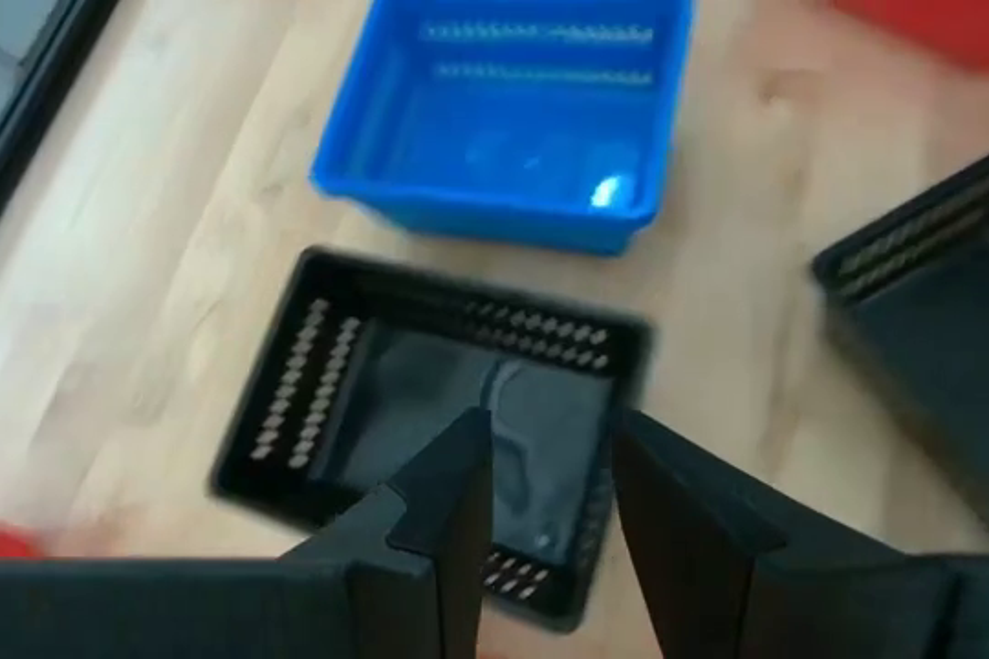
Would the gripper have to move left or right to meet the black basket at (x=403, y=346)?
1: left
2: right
1
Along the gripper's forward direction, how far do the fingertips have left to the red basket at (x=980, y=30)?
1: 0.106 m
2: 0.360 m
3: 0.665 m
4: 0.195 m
4
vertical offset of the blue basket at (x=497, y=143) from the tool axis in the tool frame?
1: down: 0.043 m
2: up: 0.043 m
2
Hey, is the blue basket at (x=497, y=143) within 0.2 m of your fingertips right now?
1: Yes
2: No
2
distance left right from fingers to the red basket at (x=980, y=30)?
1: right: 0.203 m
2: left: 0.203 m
1
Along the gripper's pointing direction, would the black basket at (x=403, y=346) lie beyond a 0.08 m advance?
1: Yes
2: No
1
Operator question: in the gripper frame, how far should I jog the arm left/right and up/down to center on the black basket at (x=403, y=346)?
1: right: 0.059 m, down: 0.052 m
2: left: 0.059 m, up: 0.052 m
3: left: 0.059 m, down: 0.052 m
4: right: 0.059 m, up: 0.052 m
3
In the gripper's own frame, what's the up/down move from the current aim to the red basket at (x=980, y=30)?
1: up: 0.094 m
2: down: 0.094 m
1
